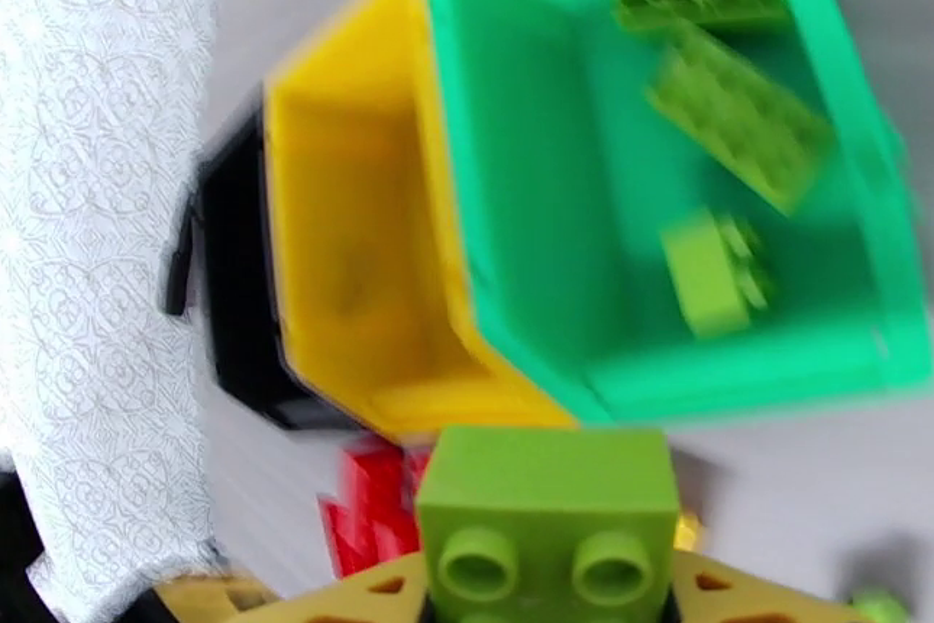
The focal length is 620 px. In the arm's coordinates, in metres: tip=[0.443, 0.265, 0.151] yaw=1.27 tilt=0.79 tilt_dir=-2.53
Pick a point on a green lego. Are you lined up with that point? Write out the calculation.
Green lego: at (546, 542)
Where the gripper would land if it went straight down: (573, 583)
Error right in the picture ≈ 0.012 m, ignoring height (the point only appears left of the landing spot because of the viewpoint)
Error up in the picture ≈ 0.019 m
Picture right, in the arm's axes = (cos(yaw), sin(yaw)) = (cos(1.27), sin(1.27)) = (0.296, 0.955)
Picture up, in the arm's axes = (-sin(yaw), cos(yaw)) = (-0.955, 0.296)
Move = error right · picture right + error up · picture up = 0.012 · (0.296, 0.955) + 0.019 · (-0.955, 0.296) = (-0.015, 0.017) m
Target = tip + move = (0.443, 0.265) + (-0.015, 0.017) = (0.428, 0.282) m
Length of the move = √((-0.015)² + 0.017²) = 0.023 m
Lined up (within 0.02 m)? 0.023 ≥ 0.02, so no
